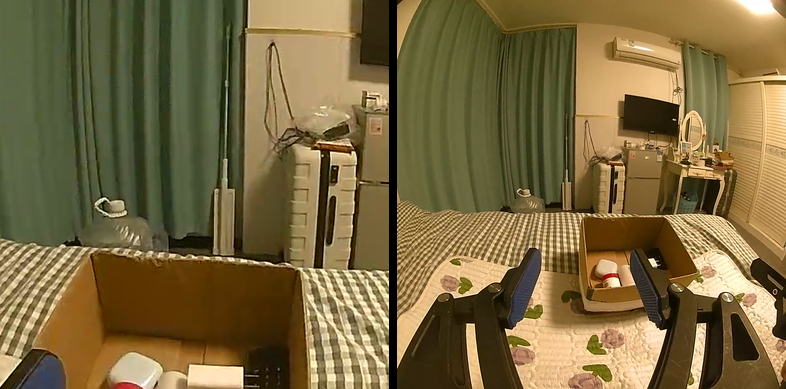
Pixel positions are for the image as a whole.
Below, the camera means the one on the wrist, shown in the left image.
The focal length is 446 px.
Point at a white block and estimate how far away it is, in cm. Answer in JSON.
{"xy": [215, 379], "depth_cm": 37.4}
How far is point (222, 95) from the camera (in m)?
2.160
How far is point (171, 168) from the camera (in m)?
2.261
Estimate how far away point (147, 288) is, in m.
0.446
